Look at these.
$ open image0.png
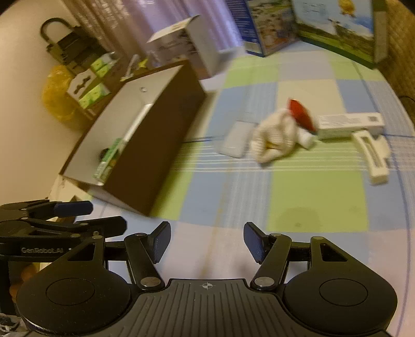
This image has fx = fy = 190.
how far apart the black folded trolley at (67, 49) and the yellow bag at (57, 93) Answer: About 0.546 metres.
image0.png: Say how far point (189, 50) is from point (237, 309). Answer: About 0.549 metres.
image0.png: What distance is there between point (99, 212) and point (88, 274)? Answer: About 0.417 metres.
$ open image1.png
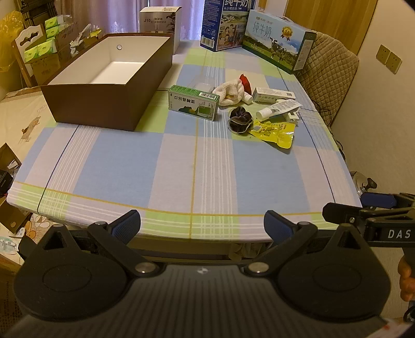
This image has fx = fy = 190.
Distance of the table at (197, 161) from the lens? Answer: About 0.358 metres.
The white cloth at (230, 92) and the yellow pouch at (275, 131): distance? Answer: About 0.145 metres.
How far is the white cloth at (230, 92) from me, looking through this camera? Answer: About 0.451 metres.
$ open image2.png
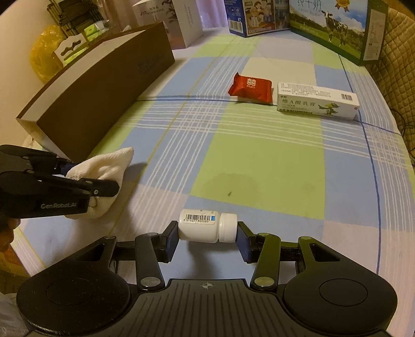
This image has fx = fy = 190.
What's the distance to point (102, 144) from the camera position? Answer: About 0.297 metres.
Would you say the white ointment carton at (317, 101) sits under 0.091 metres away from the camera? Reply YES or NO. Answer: NO.
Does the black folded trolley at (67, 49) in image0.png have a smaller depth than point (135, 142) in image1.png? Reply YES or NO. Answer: NO.
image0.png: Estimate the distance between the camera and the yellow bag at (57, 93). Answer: About 1.075 metres.
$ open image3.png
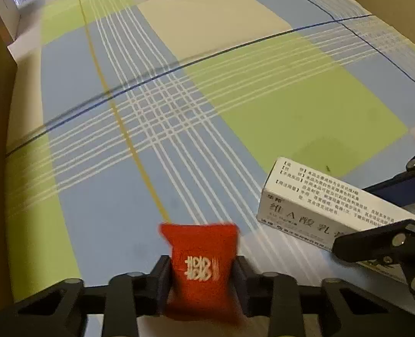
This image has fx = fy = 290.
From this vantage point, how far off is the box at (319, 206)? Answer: About 0.137 metres.
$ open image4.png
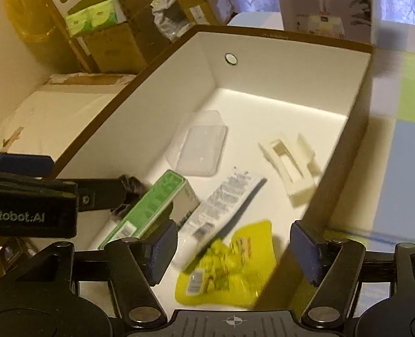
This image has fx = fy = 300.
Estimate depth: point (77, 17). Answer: About 0.964 metres.
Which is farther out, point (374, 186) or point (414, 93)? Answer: Point (414, 93).
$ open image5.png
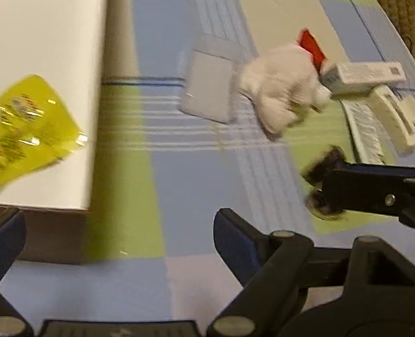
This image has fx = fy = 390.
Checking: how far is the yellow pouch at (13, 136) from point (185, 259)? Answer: About 0.171 metres.
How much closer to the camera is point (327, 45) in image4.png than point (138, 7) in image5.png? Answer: 0.124 metres.
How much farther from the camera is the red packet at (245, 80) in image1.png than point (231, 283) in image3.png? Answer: 0.351 metres.
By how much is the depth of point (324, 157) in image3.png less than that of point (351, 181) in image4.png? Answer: 0.107 metres.
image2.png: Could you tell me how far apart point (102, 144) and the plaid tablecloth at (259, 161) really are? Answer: About 0.255 metres.
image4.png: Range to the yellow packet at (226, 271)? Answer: About 0.273 metres.
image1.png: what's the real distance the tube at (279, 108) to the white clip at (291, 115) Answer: About 0.039 metres.
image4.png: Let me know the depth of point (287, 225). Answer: About 0.300 metres.
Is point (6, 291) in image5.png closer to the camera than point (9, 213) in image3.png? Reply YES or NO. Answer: NO.
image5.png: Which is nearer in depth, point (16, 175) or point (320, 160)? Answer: Point (16, 175).
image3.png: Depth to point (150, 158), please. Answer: About 0.208 metres.
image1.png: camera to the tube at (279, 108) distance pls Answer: About 0.448 metres.
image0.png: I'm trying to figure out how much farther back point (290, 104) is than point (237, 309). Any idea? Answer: About 0.233 metres.
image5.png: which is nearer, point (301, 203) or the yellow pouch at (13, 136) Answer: The yellow pouch at (13, 136).
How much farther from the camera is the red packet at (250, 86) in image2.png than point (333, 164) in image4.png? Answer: 0.053 metres.
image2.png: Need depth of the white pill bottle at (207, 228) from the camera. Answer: About 0.127 metres.
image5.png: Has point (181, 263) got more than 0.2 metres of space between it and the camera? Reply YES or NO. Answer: YES.
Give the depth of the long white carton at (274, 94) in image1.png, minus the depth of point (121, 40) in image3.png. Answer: 0.183 metres.
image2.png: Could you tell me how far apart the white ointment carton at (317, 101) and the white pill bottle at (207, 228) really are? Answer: About 0.222 metres.
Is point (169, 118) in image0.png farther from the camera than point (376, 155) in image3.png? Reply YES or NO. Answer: YES.
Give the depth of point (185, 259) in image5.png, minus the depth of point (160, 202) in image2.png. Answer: 0.091 metres.
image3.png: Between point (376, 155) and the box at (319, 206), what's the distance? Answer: About 0.102 metres.
